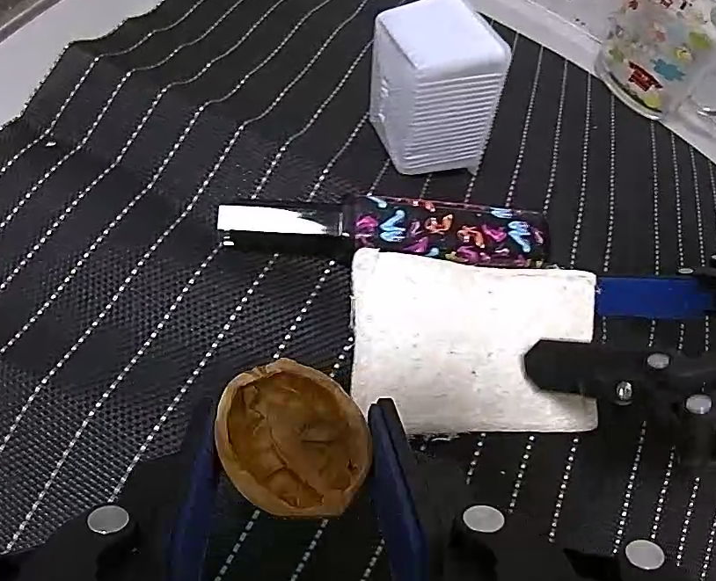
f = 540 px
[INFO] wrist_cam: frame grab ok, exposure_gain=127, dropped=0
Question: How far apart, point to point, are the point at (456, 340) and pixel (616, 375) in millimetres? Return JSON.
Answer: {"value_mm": 56}

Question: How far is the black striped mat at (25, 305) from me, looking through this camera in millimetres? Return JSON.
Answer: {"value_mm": 166}

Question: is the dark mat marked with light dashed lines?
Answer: Yes, light dashed lines run across the dark mat.

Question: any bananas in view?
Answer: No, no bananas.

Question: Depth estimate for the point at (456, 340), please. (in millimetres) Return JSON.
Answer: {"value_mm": 181}

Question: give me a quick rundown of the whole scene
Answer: A brown, wrinkled round object sits between two blue gripper fingers at the bottom, and another gripper on the right is at a white square pad. Behind them are a black item with a colorful pattern and a white ribbed container, all on a dark mat with dashed lines. A clear glass with colorful prints is in the top right corner.

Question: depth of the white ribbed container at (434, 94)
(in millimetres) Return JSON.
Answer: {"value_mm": 195}

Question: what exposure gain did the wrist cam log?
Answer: The logged exposure gain was 127.

